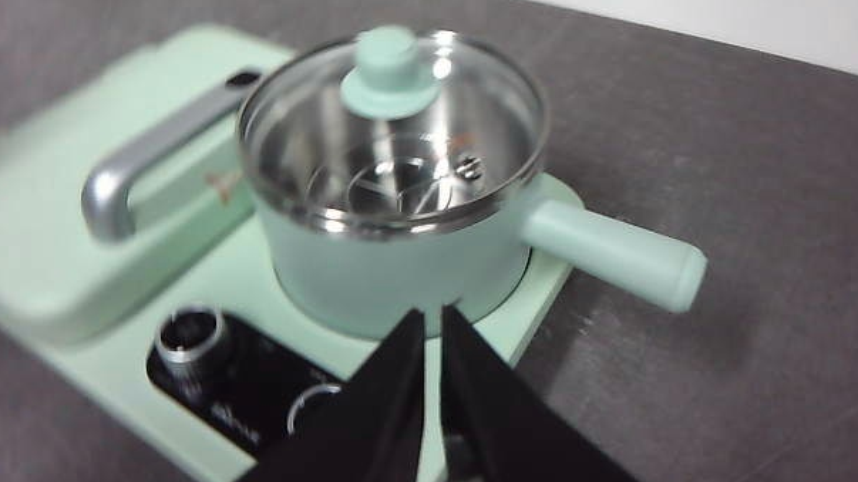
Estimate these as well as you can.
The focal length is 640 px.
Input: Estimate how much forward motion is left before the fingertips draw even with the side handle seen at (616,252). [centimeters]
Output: 15.8 centimeters.
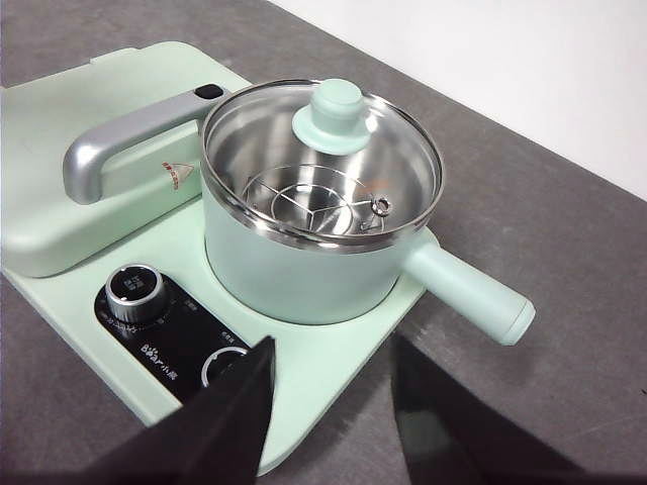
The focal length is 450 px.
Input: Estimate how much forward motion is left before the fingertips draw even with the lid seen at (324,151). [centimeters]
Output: 16.7 centimeters.
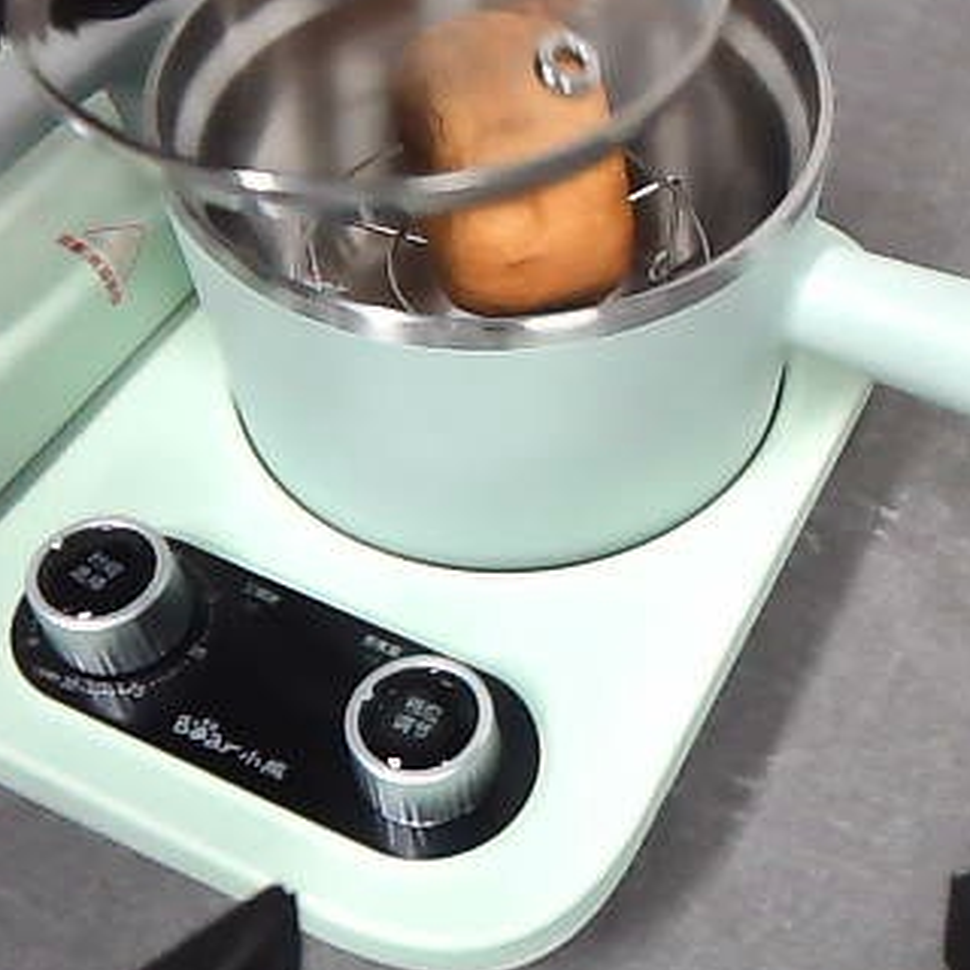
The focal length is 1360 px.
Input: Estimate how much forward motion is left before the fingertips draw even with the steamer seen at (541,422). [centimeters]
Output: 19.0 centimeters.
